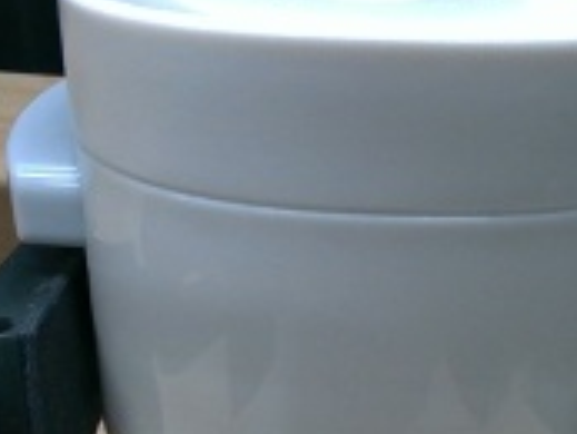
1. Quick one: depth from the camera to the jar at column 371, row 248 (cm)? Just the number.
6.0
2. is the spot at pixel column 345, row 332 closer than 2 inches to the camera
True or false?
false
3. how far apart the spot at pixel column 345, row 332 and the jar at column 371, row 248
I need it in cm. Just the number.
0.8
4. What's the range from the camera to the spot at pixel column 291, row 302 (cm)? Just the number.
6.3
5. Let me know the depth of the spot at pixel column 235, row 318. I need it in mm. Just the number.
66
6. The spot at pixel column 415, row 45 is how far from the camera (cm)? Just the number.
5.4
